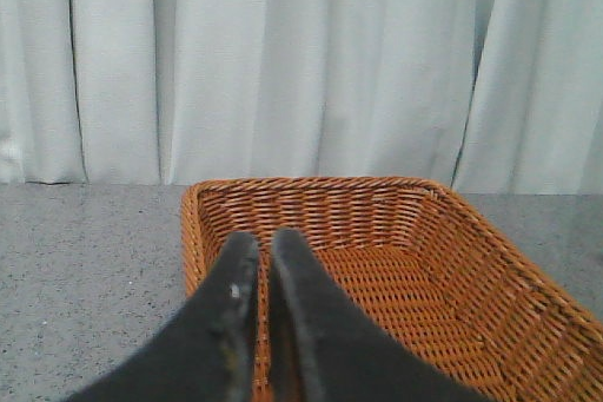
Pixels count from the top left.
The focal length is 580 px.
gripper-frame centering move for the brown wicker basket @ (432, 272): right by 146 mm and down by 205 mm
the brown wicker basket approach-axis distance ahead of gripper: 314 mm
